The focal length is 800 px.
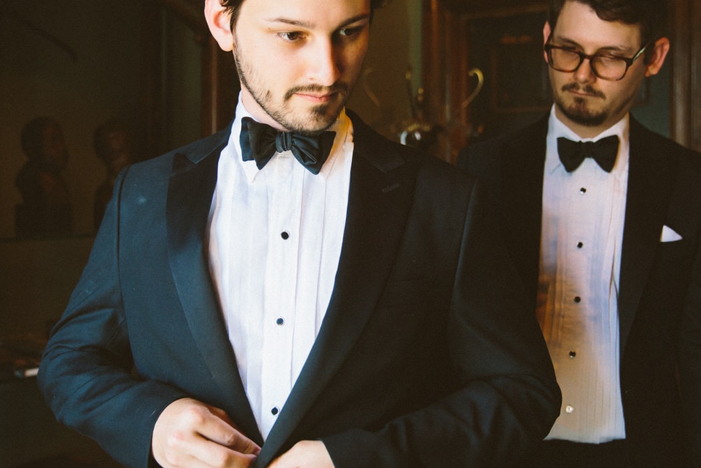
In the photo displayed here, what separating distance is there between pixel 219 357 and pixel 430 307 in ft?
1.06

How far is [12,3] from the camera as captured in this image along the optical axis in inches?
93.7

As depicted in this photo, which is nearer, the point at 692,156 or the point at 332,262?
the point at 332,262

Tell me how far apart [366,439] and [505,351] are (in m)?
0.27

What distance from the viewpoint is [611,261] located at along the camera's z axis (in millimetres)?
1840

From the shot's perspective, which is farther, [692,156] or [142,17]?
[142,17]

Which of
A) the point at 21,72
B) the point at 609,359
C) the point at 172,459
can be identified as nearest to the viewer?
the point at 172,459

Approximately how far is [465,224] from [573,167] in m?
0.74

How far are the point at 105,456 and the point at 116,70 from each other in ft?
4.40

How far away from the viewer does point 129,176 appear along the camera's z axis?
1353 mm

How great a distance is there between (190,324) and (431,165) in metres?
0.45

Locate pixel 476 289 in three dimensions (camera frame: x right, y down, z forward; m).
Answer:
(0.19, 0.08, 1.23)

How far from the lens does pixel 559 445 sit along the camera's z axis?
1774mm

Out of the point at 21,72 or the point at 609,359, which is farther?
the point at 21,72

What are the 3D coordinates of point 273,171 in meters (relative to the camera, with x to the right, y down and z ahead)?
(-0.12, -0.10, 1.29)

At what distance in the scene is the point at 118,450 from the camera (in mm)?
1154

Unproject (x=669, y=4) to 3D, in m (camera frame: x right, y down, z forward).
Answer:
(1.29, -0.93, 3.23)

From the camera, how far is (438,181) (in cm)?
126

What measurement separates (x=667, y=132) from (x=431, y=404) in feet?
8.30

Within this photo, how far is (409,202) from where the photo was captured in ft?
4.07

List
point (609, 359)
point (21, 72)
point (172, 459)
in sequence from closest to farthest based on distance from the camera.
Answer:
point (172, 459) → point (609, 359) → point (21, 72)

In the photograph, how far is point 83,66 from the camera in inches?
106

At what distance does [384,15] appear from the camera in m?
3.98
